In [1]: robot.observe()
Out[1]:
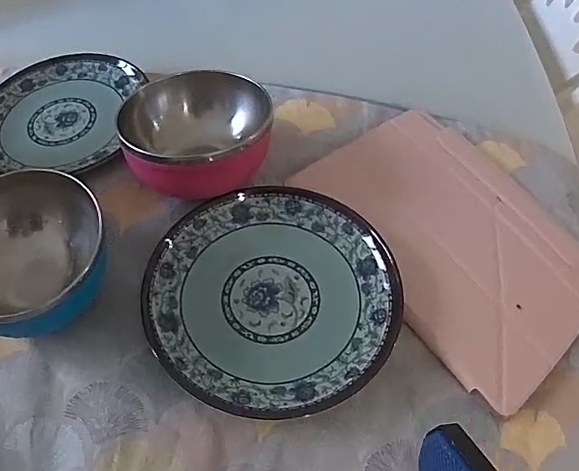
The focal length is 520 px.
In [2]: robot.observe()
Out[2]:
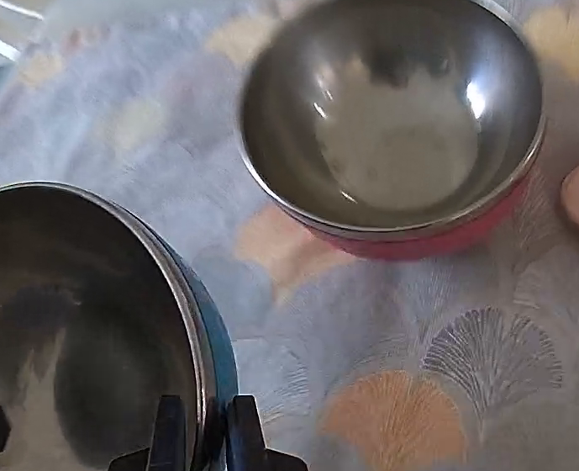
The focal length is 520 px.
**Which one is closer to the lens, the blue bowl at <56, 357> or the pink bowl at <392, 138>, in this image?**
The blue bowl

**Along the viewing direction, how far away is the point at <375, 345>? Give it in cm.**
20.7 cm

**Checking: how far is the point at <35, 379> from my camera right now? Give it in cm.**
16.6 cm

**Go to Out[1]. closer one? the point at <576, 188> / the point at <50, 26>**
The point at <576, 188>

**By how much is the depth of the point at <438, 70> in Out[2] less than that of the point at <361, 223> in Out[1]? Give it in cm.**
17.2 cm

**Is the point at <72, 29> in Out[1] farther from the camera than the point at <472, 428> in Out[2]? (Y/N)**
Y

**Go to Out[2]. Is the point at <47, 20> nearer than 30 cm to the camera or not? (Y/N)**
N

